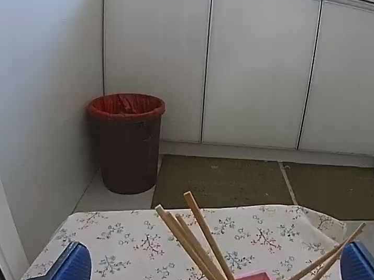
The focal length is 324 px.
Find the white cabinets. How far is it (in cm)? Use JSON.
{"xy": [259, 67], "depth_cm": 117.5}
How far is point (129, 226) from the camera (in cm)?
56.1
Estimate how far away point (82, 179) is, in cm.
104.7
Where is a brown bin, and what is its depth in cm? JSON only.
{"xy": [127, 143], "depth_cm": 100.7}
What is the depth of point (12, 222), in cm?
43.6
